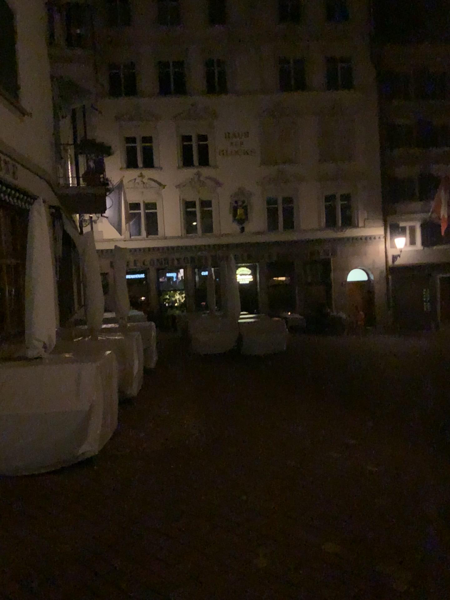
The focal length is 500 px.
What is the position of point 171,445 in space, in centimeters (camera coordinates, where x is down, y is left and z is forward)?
(151, 52, 494)

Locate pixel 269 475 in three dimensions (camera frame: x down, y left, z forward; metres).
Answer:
(1.53, -0.38, 4.19)

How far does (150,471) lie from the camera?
4.25 metres

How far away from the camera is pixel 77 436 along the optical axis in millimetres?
4234

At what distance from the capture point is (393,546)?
3105mm

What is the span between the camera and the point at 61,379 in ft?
13.9

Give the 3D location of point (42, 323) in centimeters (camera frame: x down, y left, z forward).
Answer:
(28, 171, 470)

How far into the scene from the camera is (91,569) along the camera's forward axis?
278 cm

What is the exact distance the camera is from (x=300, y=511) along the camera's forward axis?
355 centimetres

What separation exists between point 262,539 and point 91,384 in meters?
1.94

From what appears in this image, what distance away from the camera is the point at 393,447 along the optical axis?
4.92 meters

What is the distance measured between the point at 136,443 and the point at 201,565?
2286 mm

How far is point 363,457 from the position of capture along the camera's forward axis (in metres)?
4.66

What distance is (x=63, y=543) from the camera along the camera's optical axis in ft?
10.0

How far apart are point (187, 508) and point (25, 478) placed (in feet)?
4.78
